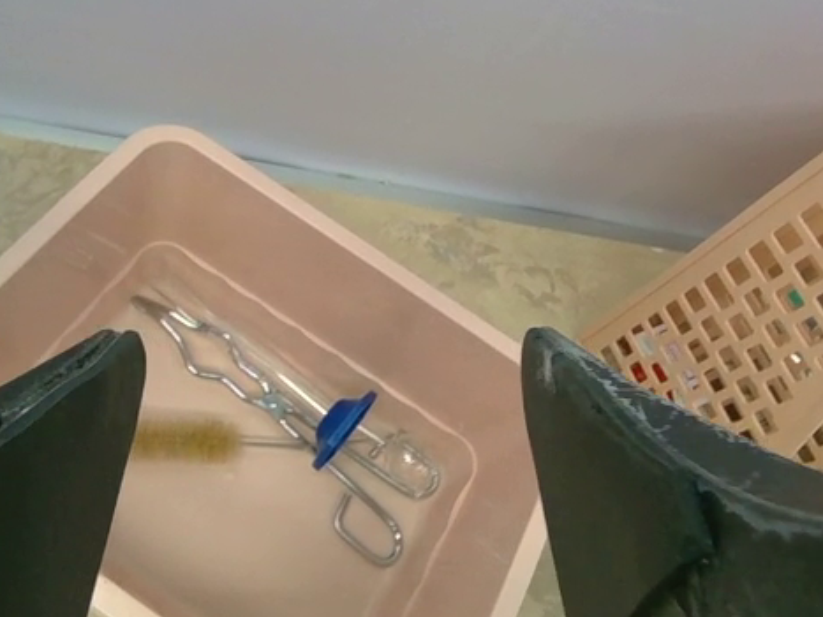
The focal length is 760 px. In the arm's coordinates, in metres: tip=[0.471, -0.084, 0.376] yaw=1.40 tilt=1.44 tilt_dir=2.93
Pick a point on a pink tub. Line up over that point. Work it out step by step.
Pink tub: at (178, 228)
Spot straight below the gripper: (183, 599)
Gap right in the image ≈ -0.036 m
Gap up in the image ≈ 0.203 m
Image right, in the arm's axes = (cos(yaw), sin(yaw)) = (cos(1.40), sin(1.40)) = (0.170, 0.985)
Image up, in the arm's axes = (-sin(yaw), cos(yaw)) = (-0.985, 0.170)
Move = gap right × image right + gap up × image up = -0.036 × (0.170, 0.985) + 0.203 × (-0.985, 0.170) = (-0.206, -0.001) m
Goal = tip + move = (0.471, -0.084) + (-0.206, -0.001) = (0.265, -0.085) m
Distance to move = √((-0.206)² + (-0.001)²) = 0.206 m
Already lined up (within 0.02 m)? 0.206 ≥ 0.02, so no
